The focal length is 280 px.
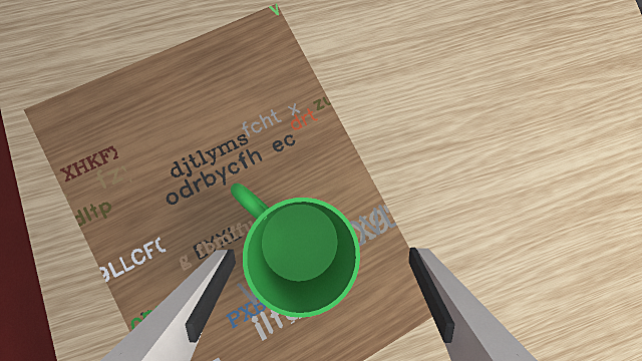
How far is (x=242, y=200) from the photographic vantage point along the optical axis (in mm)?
205

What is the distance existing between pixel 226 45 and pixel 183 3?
0.212 feet

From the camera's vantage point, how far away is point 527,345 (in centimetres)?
29.3

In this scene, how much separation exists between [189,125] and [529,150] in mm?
372

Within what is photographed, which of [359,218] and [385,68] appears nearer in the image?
[359,218]

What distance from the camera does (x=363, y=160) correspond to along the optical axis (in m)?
0.298

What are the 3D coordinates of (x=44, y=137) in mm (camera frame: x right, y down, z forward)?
(-267, -41, 271)

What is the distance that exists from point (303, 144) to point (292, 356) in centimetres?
20.9

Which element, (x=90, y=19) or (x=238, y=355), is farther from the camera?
(x=90, y=19)

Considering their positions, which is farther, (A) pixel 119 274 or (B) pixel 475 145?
(B) pixel 475 145

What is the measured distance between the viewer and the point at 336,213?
7.83 inches

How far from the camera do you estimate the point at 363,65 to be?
31.0cm

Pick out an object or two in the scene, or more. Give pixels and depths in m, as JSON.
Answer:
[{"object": "mug", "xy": [298, 254], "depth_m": 0.277}]

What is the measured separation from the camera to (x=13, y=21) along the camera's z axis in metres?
0.280

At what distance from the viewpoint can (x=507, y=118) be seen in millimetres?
319

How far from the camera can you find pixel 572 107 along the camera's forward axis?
0.328 meters

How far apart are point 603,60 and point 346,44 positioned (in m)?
0.315

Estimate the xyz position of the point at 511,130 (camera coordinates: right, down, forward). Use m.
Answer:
(0.216, -0.056, 0.318)
